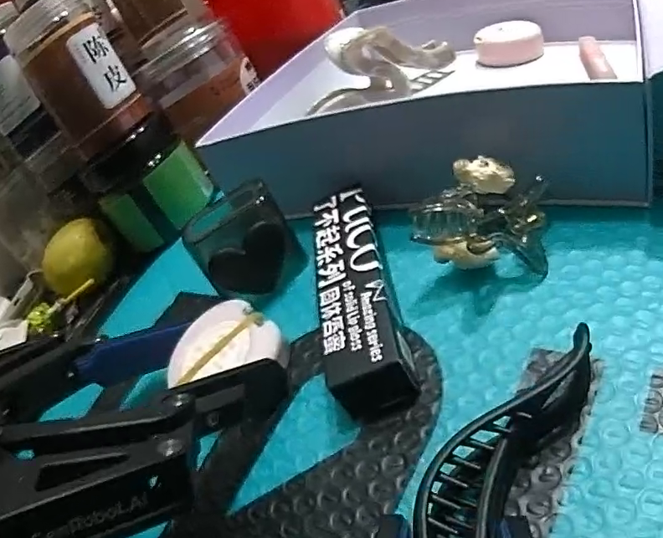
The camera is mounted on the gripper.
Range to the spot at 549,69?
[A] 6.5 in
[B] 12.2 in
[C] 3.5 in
[B]
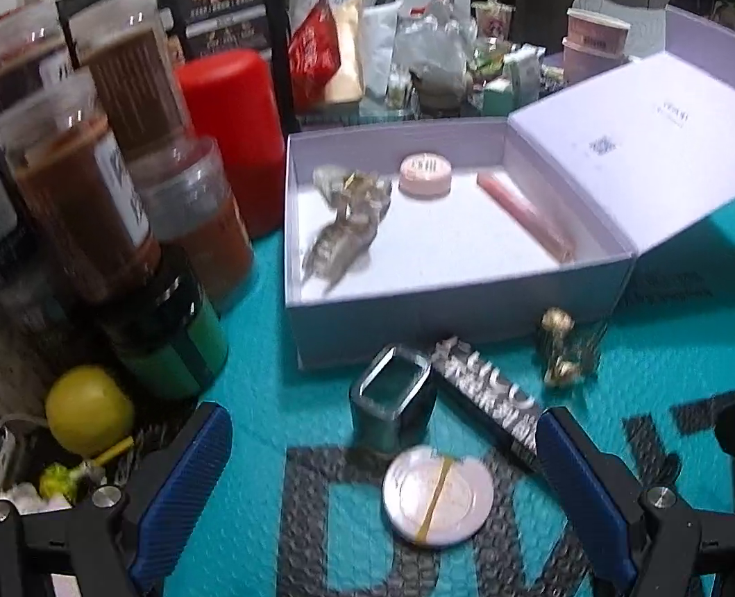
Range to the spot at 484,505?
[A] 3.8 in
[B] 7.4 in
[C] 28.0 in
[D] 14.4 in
[B]
